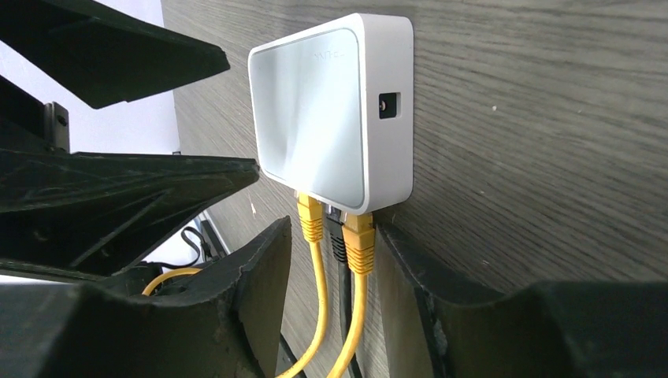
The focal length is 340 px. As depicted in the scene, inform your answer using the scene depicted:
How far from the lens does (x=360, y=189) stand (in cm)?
12.4

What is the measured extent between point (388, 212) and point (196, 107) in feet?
1.105

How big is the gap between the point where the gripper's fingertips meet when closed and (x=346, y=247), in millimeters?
12

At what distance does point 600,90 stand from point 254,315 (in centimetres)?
9.6

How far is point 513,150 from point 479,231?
29 mm

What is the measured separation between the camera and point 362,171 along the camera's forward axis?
12.1 cm

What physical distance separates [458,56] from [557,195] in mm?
50

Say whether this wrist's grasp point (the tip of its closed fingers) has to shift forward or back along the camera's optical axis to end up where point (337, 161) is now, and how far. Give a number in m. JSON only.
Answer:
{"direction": "back", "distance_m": 0.019}

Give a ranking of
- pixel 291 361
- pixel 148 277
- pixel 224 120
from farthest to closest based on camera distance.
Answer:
pixel 148 277 → pixel 224 120 → pixel 291 361

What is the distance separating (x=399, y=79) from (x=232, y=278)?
0.273 ft

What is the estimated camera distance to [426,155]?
0.123 m

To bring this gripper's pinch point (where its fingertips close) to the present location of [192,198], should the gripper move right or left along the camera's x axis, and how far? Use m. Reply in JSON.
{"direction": "left", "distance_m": 0.059}

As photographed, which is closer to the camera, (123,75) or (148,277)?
(123,75)

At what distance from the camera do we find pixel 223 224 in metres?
0.417

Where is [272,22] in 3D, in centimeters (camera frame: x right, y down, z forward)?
(-3.7, -9.9, 19.9)

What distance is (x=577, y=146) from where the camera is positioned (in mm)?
82

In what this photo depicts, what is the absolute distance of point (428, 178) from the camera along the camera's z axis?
0.124 m

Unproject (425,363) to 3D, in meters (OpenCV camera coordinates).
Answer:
(0.017, 0.032, 0.063)

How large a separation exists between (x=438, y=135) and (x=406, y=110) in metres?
0.015

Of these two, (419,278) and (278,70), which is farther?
(278,70)

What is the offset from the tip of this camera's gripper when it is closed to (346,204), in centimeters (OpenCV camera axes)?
(0.7, -1.1, -1.6)

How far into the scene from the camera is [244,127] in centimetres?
27.8

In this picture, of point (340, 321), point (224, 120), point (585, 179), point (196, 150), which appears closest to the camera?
point (585, 179)

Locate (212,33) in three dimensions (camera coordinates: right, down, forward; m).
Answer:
(-0.109, -0.139, 0.299)

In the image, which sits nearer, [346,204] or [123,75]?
[346,204]

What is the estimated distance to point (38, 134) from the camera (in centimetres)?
15.7

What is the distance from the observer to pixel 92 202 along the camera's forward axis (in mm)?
122
